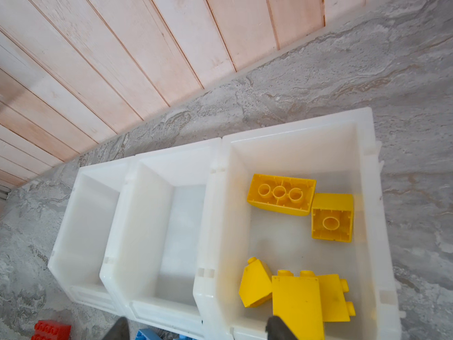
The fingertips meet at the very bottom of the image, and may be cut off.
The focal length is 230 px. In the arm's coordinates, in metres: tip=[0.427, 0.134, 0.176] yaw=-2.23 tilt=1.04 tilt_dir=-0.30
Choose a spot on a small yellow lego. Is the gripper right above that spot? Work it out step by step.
Small yellow lego: at (255, 291)
Where the gripper would land: (282, 323)
Error right in the image ≈ -0.011 m
Error up in the image ≈ 0.024 m
Image right, in the arm's axes = (cos(yaw), sin(yaw)) = (cos(-2.23), sin(-2.23)) = (-0.612, -0.790)
Image up, in the arm's axes = (-sin(yaw), cos(yaw)) = (0.790, -0.612)
Move = error right * image right + error up * image up = -0.011 * (-0.612, -0.790) + 0.024 * (0.790, -0.612) = (0.026, -0.006) m
New position = tip + move = (0.427, 0.134) + (0.026, -0.006) = (0.453, 0.128) m
Length of the move = sqrt(0.026^2 + (-0.006)^2) = 0.027 m
Lined up (within 0.02 m)? 0.027 >= 0.02, so no
